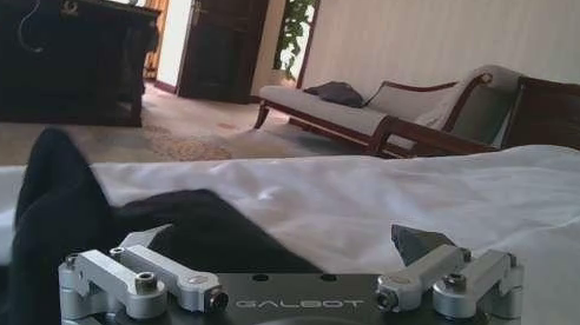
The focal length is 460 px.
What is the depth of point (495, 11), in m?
3.289
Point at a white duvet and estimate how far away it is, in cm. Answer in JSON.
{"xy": [564, 207], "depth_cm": 59.0}
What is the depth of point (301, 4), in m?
5.227
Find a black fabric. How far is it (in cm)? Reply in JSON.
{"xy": [335, 92], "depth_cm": 370.6}
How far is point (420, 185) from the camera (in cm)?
57.1
